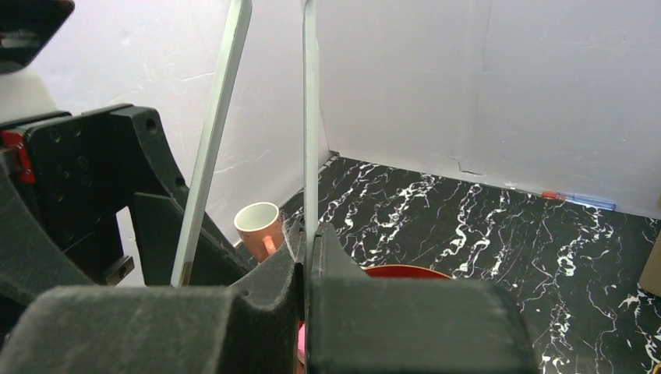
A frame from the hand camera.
Point (369, 188) sits 31.7 inches from the camera.
Measured in 3D, the distance from point (615, 188) to point (369, 188) is 18.8 inches.
Of point (7, 189) and point (530, 101), nearest the camera position is point (7, 189).
Taking depth into account, point (7, 189) and point (530, 101) are 29.4 inches apart.
In the comparison between point (344, 114) and point (601, 155), the closer to the camera is point (601, 155).
Relative to the camera, point (615, 188) sits at a depth of 24.8 inches.
In camera coordinates, point (456, 93) has a depth of 28.2 inches.
distance from point (601, 155) to point (456, 93) is roughly 11.5 inches
